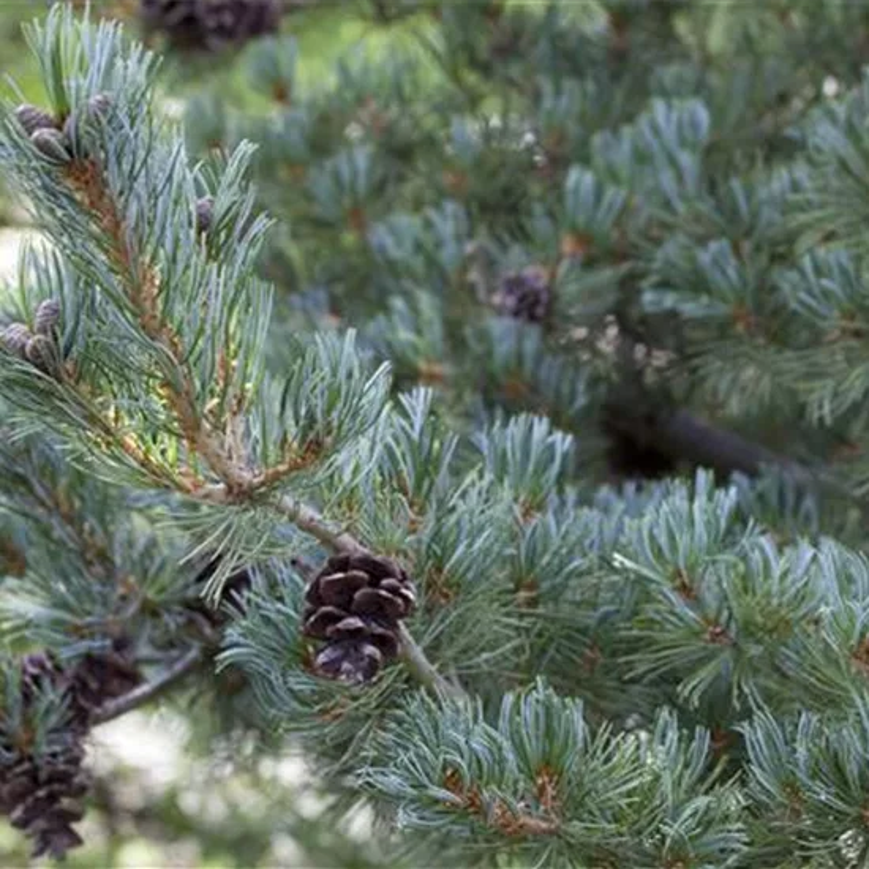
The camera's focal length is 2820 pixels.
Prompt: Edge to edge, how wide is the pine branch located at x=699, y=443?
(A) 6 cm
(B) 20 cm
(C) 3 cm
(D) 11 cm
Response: C

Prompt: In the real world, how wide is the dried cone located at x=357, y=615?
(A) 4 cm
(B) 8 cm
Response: A

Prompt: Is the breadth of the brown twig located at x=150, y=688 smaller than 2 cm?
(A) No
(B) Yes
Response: B

